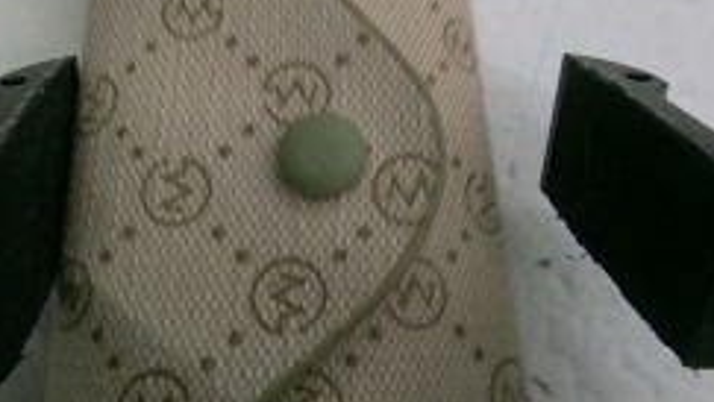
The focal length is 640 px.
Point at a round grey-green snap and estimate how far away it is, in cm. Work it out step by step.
Position in the image: (321, 156)
Edge pixels: (277, 155), (368, 155)
Size in the image = 368 - 277 = 91 px
True size ≈ 1.2 cm
Distance = focal length × true size / size in the image = 640 × 1.2 / 91 = 8.4 cm
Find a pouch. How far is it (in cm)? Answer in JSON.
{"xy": [292, 221], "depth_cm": 8.2}
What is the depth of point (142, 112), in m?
0.087
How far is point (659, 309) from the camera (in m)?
0.077
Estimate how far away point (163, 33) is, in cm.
9.0
